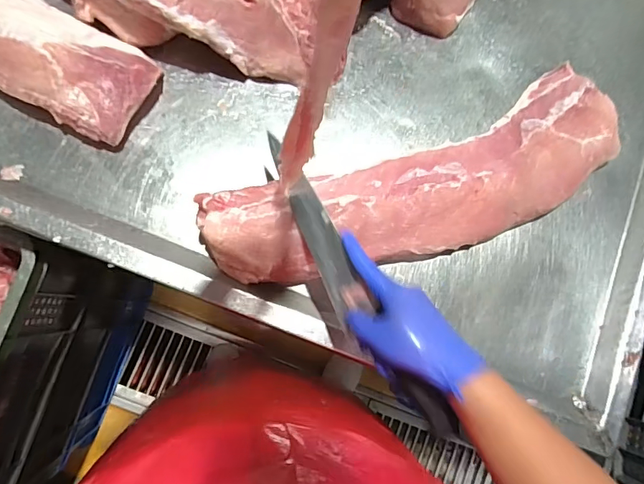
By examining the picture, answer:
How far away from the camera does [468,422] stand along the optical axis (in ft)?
1.225

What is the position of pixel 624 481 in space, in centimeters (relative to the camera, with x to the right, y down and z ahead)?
(62.5, 49.6, 90.6)

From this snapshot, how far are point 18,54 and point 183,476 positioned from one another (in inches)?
18.39

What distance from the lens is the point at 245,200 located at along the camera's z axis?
0.501 m

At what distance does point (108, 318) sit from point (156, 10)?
0.714 meters

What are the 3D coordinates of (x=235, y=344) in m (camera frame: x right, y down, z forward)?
(-0.256, 0.304, 1.298)

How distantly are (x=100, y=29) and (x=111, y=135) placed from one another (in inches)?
5.70

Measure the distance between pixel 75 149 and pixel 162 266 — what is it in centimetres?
18.4

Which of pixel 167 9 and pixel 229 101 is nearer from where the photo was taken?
pixel 167 9

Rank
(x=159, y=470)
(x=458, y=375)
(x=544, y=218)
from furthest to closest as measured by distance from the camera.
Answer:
(x=544, y=218), (x=458, y=375), (x=159, y=470)

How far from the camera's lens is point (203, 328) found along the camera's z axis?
4.249ft

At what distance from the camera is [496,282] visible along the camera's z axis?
23.35 inches

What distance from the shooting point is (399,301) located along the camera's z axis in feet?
1.369

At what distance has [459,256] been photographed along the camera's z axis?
23.32 inches

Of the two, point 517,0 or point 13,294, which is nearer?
point 13,294

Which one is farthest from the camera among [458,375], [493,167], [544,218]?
[544,218]

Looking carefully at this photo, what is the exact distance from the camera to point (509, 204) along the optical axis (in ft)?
1.839

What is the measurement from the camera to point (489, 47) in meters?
0.649

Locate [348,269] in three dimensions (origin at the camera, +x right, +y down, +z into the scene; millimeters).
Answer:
(27, 29, 460)

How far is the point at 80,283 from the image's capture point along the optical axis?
2.481ft

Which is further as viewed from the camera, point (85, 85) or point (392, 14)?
point (392, 14)

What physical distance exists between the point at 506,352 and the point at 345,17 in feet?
1.661

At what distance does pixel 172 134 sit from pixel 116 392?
96.2 centimetres
